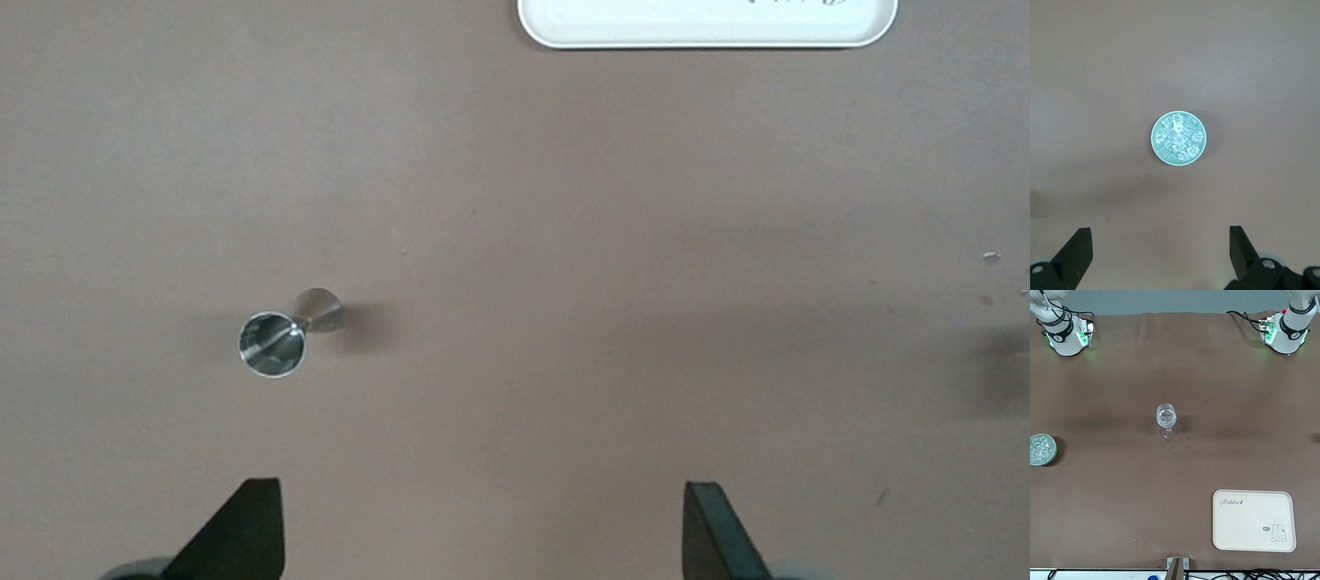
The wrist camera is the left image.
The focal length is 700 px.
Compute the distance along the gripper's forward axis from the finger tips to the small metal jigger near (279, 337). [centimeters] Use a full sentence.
The along-axis distance from the fingertips to the small metal jigger near (279, 337) works out to 32.7 centimeters.

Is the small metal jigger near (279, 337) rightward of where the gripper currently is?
Nope

